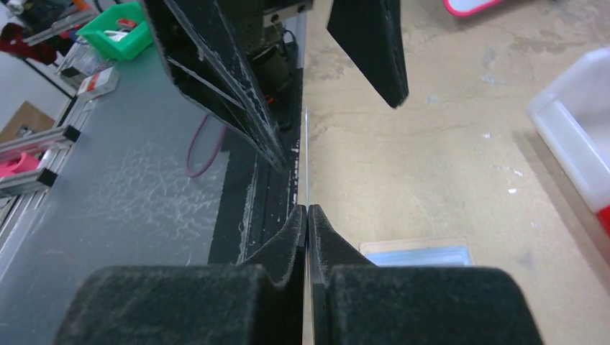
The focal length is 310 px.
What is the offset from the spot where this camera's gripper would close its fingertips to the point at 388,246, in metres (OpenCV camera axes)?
(0.081, 0.055, 0.170)

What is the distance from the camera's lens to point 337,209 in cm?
36.2

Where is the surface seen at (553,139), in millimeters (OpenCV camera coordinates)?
(223, -35, 284)

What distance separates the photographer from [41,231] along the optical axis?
532mm

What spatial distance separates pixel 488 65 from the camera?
1.285 feet

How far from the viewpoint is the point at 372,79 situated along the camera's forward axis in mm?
190

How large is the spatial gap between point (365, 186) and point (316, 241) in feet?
0.908

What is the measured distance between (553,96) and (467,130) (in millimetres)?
85

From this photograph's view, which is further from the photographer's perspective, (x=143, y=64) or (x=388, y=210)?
(x=143, y=64)

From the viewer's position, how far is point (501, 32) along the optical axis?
1.350 feet

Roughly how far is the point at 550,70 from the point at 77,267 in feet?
2.230

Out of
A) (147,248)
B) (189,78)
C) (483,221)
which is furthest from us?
(147,248)

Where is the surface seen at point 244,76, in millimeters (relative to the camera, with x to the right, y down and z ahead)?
(-28, -43, 133)

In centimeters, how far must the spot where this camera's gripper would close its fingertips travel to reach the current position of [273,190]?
25.9

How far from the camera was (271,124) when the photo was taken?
0.144 meters

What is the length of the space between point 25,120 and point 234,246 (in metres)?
2.717

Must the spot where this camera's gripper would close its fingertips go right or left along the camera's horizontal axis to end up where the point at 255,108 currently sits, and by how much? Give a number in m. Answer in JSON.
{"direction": "left", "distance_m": 0.023}

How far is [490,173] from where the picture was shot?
0.321 meters

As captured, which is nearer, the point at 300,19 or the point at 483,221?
the point at 483,221

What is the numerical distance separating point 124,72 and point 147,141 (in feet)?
0.981

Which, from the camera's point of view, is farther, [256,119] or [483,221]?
[483,221]

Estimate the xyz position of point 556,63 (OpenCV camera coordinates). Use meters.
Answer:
(0.286, -0.133, 0.360)

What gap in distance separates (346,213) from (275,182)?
0.351ft

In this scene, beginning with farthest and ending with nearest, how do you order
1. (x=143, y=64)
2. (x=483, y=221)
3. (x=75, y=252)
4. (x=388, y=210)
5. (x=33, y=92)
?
(x=33, y=92) → (x=143, y=64) → (x=75, y=252) → (x=388, y=210) → (x=483, y=221)

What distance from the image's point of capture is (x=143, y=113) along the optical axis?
2.010ft

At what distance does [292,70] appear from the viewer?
50.8 cm

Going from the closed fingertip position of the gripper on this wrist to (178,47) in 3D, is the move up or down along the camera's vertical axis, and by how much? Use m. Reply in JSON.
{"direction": "up", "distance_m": 0.079}
